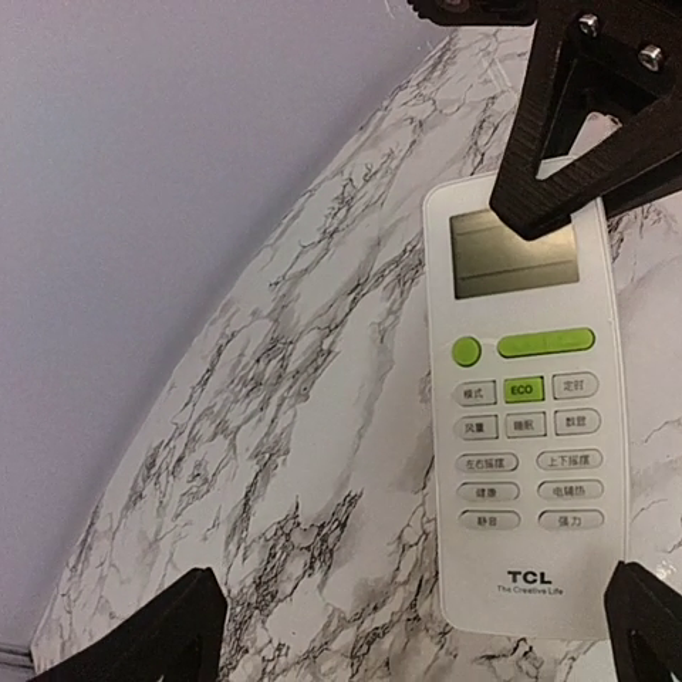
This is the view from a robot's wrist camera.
[request] Is the remote control at pixel [529, 426] left or right of the gripper, and by how much (metres)? Digits only. Count right as positive.
[reply] 0.030
[request] Need depth of the remote control at pixel [529, 426] from the camera. Use metres. Digits only.
[reply] 0.122
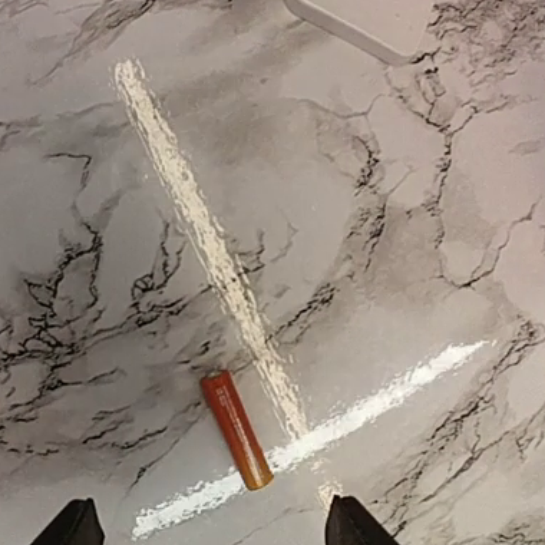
[request] Is the orange-red battery left or right of the gripper, and by how much (metres)? Digits only. Positive means right.
[reply] 0.008
[request] Need depth of the orange-red battery from the camera. Use metres. Digits only.
[reply] 0.153
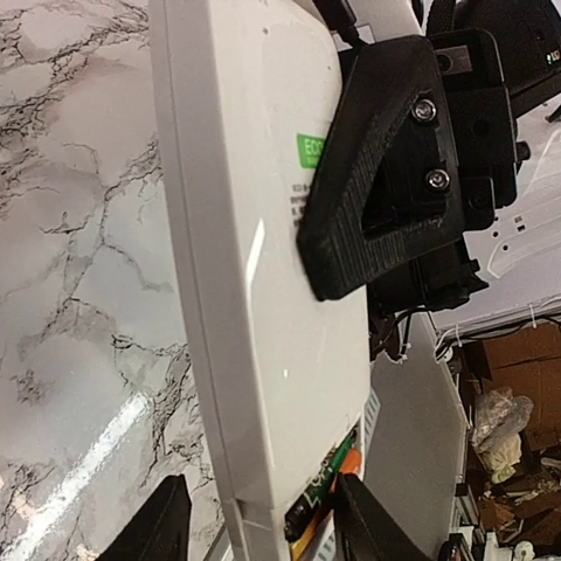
[request] Is the orange-red battery at pixel [310, 528] left or right of the gripper, and by how much (metres)? Digits only. Count right as positive.
[reply] 0.012
[request] Need depth of the orange-red battery at pixel [310, 528] from the camera. Use metres. Digits only.
[reply] 0.081
